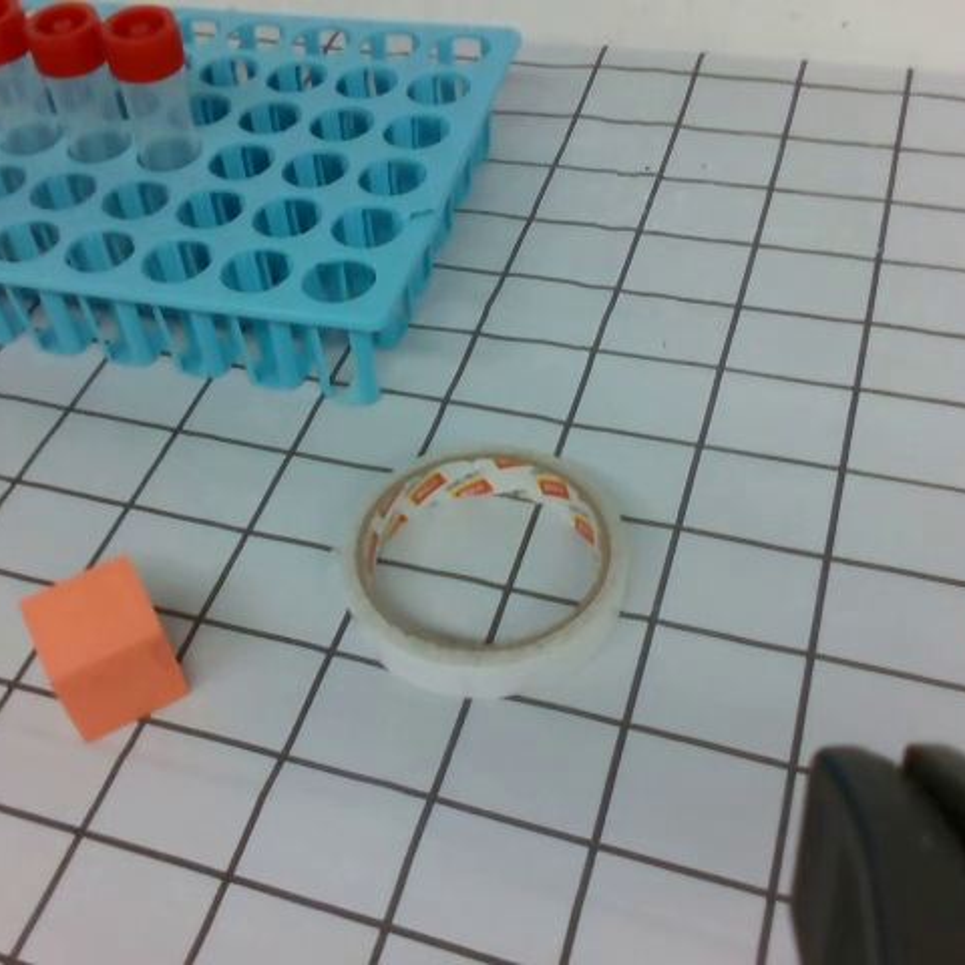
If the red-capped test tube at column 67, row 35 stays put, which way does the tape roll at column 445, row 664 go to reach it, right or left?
Left.
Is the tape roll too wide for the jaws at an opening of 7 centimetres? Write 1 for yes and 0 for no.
1
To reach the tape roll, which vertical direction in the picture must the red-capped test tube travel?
Down.
